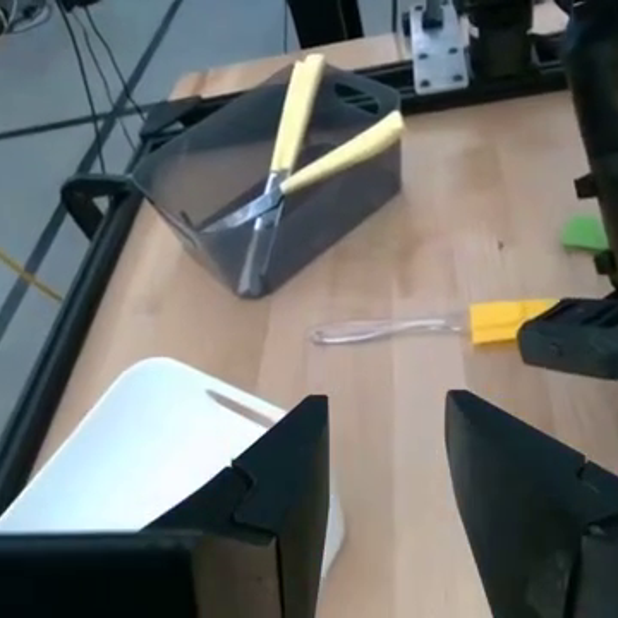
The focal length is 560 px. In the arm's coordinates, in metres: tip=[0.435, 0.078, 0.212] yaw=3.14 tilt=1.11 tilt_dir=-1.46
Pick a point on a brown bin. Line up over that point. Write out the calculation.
Brown bin: pixel (327, 196)
Going straight down, the gripper lands: below the image
Error right in the image ≈ -0.050 m
Error up in the image ≈ 0.306 m
Image right, in the arm's axes = (cos(yaw), sin(yaw)) = (cos(3.14), sin(3.14)) = (-1.000, 0.002)
Image up, in the arm's axes = (-sin(yaw), cos(yaw)) = (-0.002, -1.000)
Move = error right * image right + error up * image up = -0.050 * (-1.000, 0.002) + 0.306 * (-0.002, -1.000) = (0.049, -0.306) m
Goal = tip + move = (0.435, 0.078) + (0.049, -0.306) = (0.484, -0.228) m
Distance to move = sqrt(0.049^2 + (-0.306)^2) = 0.310 m
Lined up before the move (within 0.02 m)? 0.310 >= 0.02, so no
